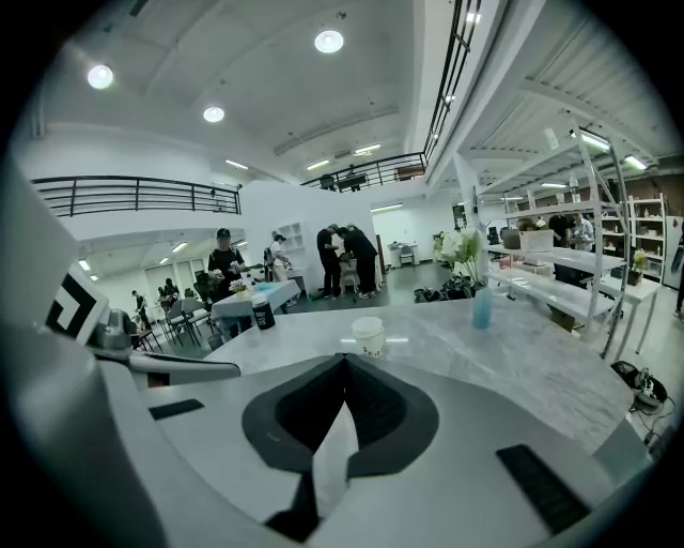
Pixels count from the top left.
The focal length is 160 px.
Prompt: Depth estimate for the surface at (208, 239), please.
Response: 4090 mm

Prompt: The surface at (454, 330) is less than 230 mm from camera, true?
Response: no

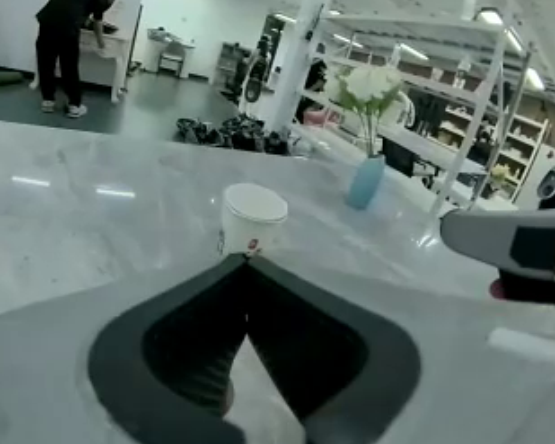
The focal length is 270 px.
Prompt: Depth estimate for the surface at (311, 49), please.
Response: 2542 mm

Prompt: The surface at (96, 153) is less than 570 mm from camera, true?
Response: yes

